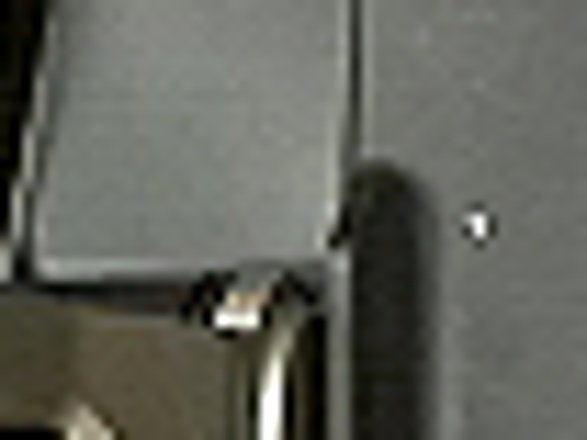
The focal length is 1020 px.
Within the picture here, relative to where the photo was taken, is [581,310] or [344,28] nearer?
[581,310]

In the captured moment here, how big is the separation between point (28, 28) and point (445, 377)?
0.291 meters

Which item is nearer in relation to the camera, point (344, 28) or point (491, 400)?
point (491, 400)

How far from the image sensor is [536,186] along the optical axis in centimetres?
40.9

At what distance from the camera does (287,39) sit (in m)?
0.500

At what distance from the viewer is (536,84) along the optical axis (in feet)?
1.381

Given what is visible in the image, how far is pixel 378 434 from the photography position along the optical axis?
0.388m

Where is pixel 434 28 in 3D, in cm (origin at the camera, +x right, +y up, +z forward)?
(5.8, 8.0, 44.0)

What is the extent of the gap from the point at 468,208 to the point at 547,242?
3.3 centimetres

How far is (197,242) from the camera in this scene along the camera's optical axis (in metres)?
0.475

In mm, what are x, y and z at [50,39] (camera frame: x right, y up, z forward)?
(-131, 97, 543)

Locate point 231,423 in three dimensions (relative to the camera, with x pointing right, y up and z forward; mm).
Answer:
(-20, -65, 324)

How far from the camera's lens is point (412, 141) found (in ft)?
1.402

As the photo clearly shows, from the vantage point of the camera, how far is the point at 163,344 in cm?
29.6

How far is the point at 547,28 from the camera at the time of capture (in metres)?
0.427

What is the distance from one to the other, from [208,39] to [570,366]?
0.793 ft

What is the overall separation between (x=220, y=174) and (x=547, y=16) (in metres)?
0.159

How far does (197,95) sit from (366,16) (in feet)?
0.324

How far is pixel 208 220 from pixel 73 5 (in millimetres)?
159

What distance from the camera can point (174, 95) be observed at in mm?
510
